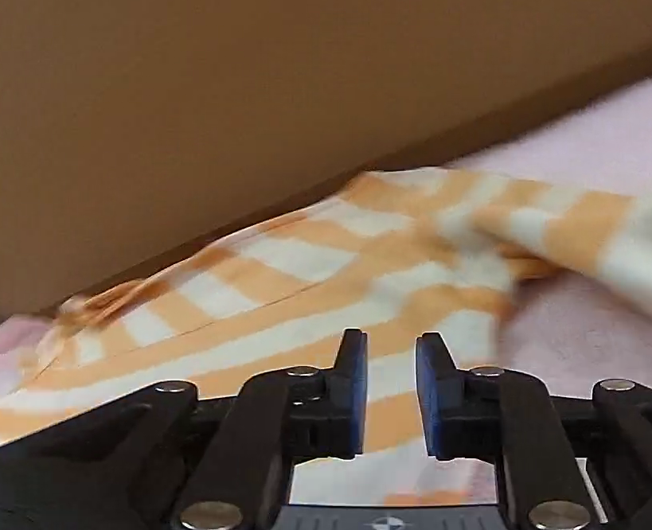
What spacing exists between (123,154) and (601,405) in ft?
1.331

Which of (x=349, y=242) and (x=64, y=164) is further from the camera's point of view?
(x=64, y=164)

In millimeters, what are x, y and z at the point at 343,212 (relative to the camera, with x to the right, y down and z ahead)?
(11, -32, 362)

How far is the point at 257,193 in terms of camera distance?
0.426 m

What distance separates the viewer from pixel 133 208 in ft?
1.473

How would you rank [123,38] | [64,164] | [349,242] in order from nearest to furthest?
[349,242]
[123,38]
[64,164]

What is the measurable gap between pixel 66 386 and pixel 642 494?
0.378 metres

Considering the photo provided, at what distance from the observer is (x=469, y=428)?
9.2 cm

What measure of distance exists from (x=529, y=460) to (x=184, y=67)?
366 mm

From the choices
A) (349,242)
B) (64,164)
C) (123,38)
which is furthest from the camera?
(64,164)

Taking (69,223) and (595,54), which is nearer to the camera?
(595,54)

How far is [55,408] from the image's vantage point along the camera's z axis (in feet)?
1.140

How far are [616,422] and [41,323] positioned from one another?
561mm

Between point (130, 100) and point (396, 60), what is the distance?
189 mm

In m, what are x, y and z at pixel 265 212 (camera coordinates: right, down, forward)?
(-0.044, -0.038, 0.434)

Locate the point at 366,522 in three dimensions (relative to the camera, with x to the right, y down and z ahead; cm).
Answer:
(0.4, 2.8, 5.9)

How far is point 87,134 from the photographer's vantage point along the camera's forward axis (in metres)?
0.418

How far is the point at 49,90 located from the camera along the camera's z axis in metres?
0.402

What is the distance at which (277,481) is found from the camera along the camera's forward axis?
2.76 inches

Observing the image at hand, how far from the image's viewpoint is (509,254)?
0.211m

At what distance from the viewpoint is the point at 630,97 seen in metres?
0.304

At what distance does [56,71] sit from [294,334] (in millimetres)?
282
